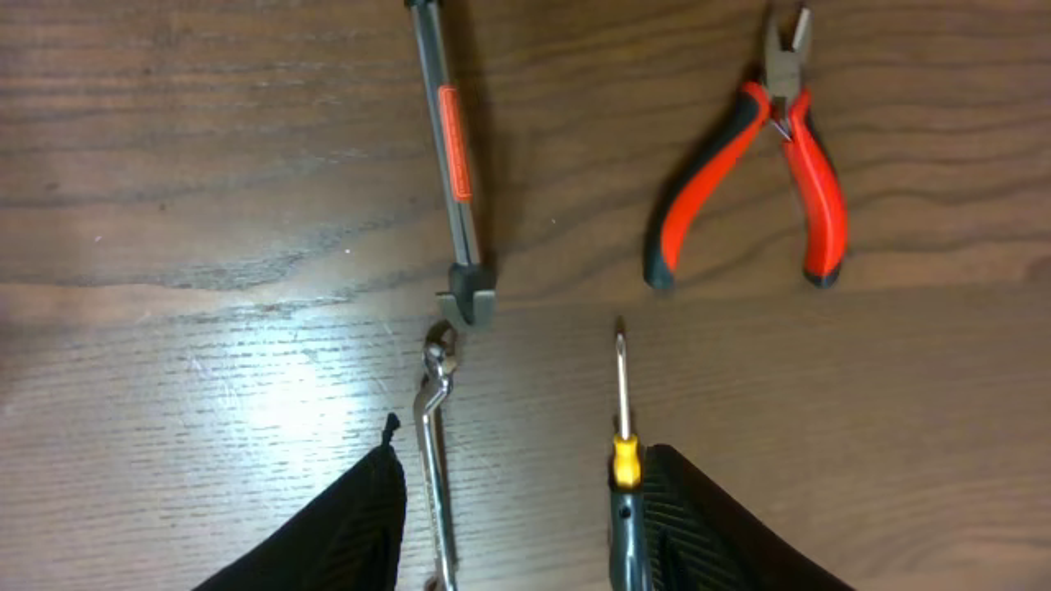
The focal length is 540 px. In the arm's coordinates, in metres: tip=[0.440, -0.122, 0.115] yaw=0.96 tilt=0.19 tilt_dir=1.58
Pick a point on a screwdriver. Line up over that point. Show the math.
Screwdriver: at (629, 563)
Going straight down, the gripper lands at: (472, 284)
Gap right in the image ~ 0.069 m
Gap up in the image ~ -0.137 m
Image right, in the arm's axes = (cos(yaw), sin(yaw)) = (cos(0.96), sin(0.96)) = (0.574, 0.819)
Image up, in the arm's axes = (-sin(yaw), cos(yaw)) = (-0.819, 0.574)
Move = gap right * image right + gap up * image up = 0.069 * (0.574, 0.819) + (-0.137) * (-0.819, 0.574) = (0.152, -0.022) m
Goal = tip + move = (0.440, -0.122) + (0.152, -0.022) = (0.592, -0.144) m
Distance to move = sqrt(0.152**2 + (-0.022)**2) = 0.154 m
Lined up already (within 0.02 m)? 0.154 >= 0.02, so no
